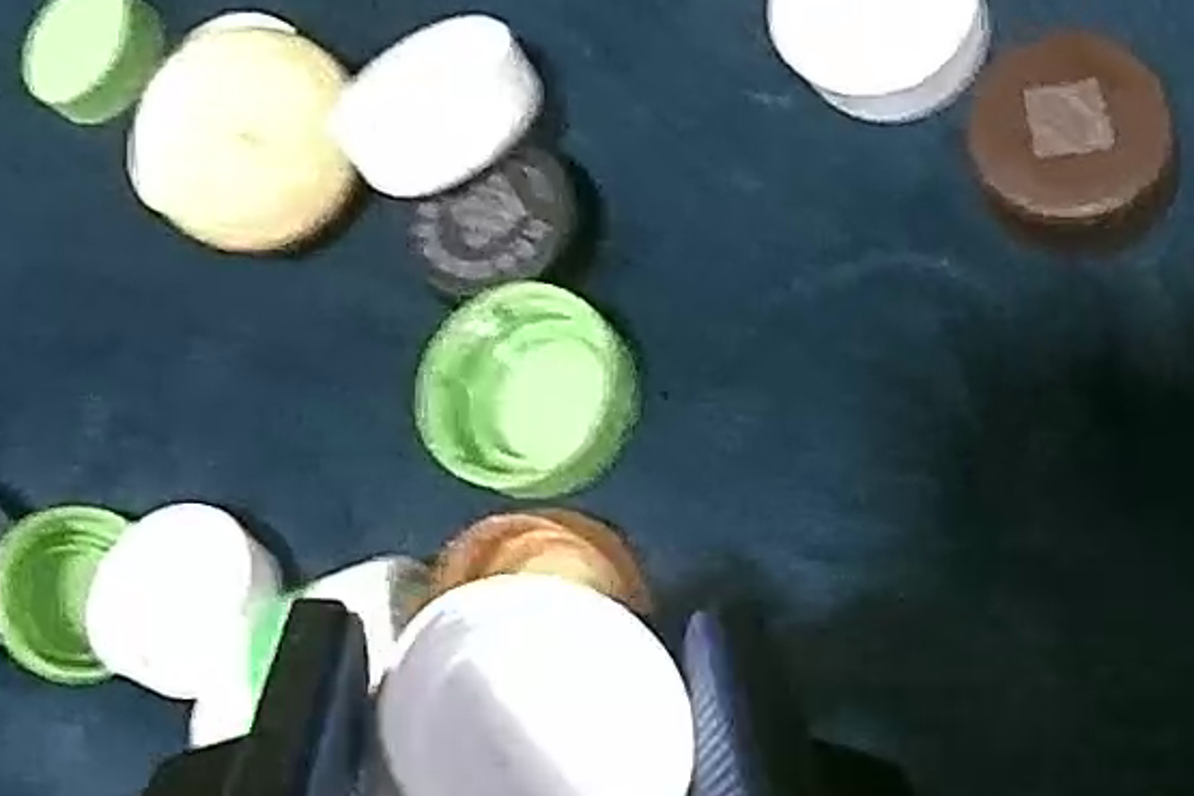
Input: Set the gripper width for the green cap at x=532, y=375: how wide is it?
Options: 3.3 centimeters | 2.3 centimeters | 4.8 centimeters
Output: 3.3 centimeters
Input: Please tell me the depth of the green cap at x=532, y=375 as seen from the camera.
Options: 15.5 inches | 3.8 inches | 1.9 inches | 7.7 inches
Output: 7.7 inches
